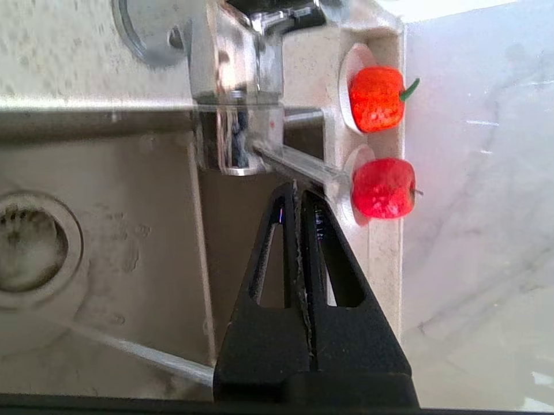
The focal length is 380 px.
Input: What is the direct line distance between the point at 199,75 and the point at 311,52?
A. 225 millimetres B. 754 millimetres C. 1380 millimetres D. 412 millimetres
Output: A
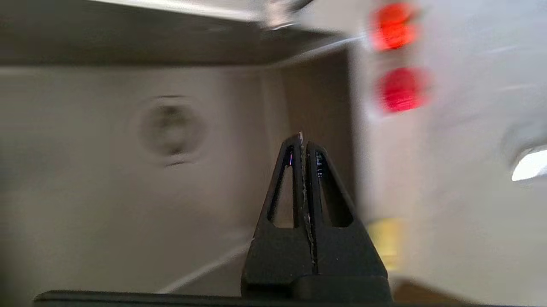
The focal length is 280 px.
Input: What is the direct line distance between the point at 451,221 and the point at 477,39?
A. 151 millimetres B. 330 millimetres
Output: B
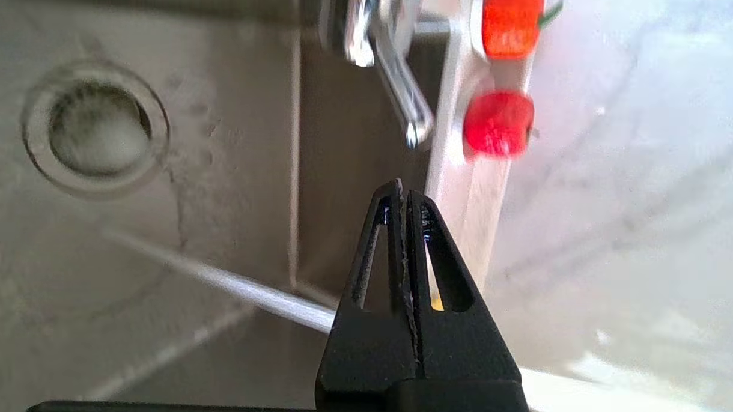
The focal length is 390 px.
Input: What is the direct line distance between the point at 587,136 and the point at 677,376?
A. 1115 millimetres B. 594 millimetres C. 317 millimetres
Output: C
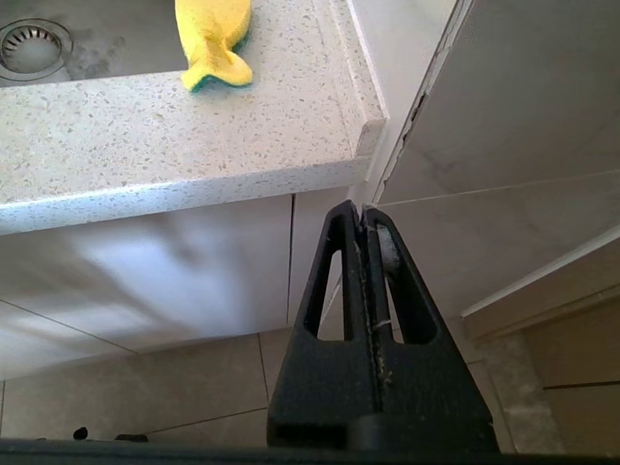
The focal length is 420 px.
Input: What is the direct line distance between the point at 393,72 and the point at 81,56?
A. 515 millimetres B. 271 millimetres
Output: A
